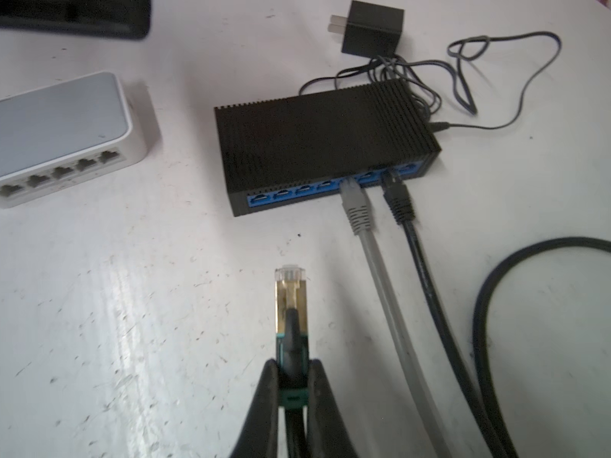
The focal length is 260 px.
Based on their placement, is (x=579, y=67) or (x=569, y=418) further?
(x=579, y=67)

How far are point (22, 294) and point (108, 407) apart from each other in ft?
0.27

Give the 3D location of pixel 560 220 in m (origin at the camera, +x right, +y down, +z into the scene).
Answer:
(0.180, -0.006, 0.191)

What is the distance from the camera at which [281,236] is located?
6.64 inches

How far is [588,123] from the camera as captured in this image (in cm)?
22.9

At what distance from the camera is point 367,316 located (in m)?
0.15

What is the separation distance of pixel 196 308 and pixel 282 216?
75mm

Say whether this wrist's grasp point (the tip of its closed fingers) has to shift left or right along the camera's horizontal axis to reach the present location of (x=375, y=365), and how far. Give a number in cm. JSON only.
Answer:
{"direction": "right", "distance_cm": 4.4}

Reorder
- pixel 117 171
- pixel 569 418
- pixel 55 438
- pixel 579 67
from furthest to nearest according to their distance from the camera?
pixel 579 67
pixel 117 171
pixel 569 418
pixel 55 438

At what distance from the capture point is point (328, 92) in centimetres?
18.6

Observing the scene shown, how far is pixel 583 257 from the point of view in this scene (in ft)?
0.59

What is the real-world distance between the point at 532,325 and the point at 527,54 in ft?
0.82

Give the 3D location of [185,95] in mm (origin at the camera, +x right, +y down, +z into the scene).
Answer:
(-101, -105, 209)

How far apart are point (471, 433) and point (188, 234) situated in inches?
7.43

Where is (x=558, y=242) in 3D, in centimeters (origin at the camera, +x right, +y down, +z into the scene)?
(16.5, 0.8, 17.7)

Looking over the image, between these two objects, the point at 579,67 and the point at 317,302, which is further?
the point at 579,67

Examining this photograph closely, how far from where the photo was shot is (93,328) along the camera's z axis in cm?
13.9

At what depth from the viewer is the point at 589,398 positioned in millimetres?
149

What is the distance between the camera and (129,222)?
0.537 feet

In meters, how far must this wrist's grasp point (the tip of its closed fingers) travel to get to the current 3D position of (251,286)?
0.07

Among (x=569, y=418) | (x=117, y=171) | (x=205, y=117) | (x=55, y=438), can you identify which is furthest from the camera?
(x=205, y=117)

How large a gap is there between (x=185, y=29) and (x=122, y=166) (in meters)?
0.15

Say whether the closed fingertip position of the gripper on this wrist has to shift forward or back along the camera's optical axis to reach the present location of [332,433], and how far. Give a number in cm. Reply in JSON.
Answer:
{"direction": "back", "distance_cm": 3.1}

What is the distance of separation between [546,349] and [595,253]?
3.09 inches

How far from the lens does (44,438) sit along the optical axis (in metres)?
0.12

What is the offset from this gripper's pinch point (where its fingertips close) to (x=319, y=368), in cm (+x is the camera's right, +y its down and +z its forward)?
(1.0, -0.5, -0.6)

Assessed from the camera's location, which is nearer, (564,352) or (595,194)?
(564,352)
